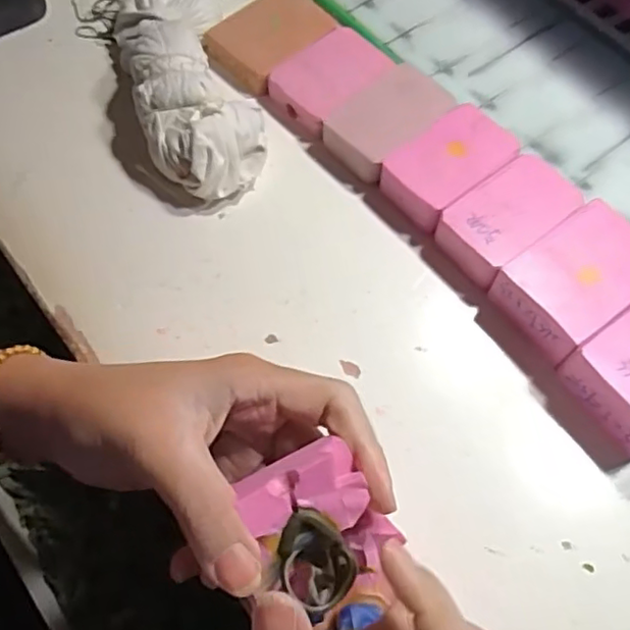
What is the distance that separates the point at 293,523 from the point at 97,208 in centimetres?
23.4

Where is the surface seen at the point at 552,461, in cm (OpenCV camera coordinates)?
(11.6, 7.2, 31.2)

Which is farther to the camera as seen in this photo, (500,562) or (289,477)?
(500,562)

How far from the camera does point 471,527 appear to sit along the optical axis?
0.966ft

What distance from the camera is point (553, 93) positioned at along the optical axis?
396 millimetres

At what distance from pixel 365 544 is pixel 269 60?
0.949 ft

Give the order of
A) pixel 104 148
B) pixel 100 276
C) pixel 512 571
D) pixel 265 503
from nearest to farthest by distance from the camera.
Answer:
pixel 265 503 → pixel 512 571 → pixel 100 276 → pixel 104 148

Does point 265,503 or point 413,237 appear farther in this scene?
point 413,237

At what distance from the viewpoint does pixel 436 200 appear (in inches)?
13.49

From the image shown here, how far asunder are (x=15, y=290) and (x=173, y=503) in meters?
0.271

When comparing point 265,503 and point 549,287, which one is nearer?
point 265,503

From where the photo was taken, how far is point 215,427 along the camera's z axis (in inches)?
9.52

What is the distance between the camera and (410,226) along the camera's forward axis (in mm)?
363

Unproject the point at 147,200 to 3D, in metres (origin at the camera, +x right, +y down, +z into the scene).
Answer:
(-0.098, -0.067, 0.372)

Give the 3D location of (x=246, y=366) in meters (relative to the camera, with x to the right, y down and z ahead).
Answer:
(-0.027, 0.020, 0.250)

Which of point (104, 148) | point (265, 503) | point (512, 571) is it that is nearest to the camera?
point (265, 503)

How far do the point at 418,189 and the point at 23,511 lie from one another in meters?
0.298

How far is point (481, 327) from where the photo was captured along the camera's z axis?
1.096 feet

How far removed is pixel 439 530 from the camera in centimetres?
29.3

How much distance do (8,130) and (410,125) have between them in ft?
0.804

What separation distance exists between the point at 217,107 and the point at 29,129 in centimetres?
13.0

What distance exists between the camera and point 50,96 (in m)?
0.406

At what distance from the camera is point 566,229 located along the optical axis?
32.5 centimetres
